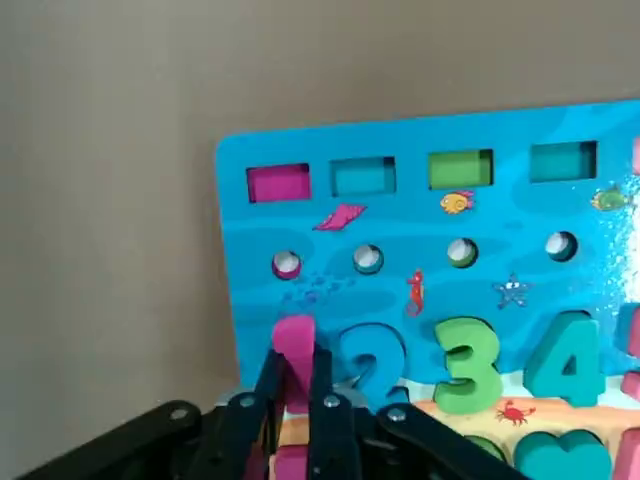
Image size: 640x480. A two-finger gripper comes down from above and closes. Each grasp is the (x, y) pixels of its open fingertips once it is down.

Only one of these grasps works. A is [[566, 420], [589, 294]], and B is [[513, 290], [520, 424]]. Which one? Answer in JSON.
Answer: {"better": "A", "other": "slips"}

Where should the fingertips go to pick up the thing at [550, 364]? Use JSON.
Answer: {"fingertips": [[533, 416], [599, 295]]}

